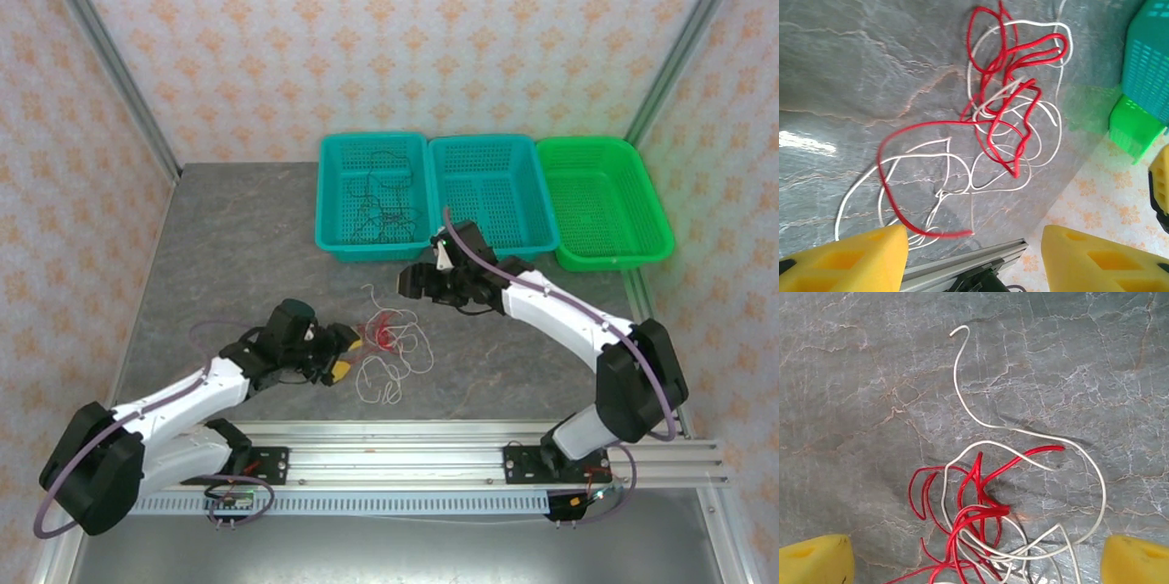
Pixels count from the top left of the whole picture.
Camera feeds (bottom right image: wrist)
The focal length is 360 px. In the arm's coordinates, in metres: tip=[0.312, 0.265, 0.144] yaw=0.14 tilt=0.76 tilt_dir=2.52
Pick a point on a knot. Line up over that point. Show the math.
Knot: pixel (972, 511)
Where the gripper would land: (1105, 488)
Offset right in the picture ≈ -0.086 m
Offset up in the picture ≈ -0.022 m
Picture right, in the arm's axes = (cos(yaw), sin(yaw)) = (cos(0.14), sin(0.14)) = (0.990, 0.140)
Picture up, in the arm's axes = (-sin(yaw), cos(yaw)) = (-0.140, 0.990)
Move = offset right × picture right + offset up × picture up = -0.086 × (0.990, 0.140) + (-0.022) × (-0.140, 0.990) = (-0.082, -0.034) m
New position = tip + move = (0.312, 0.265) + (-0.082, -0.034) = (0.230, 0.231) m
Length of the move = √((-0.082)² + (-0.034)²) = 0.089 m
Lined up before the move (within 0.02 m)? 0.089 ≥ 0.02, so no
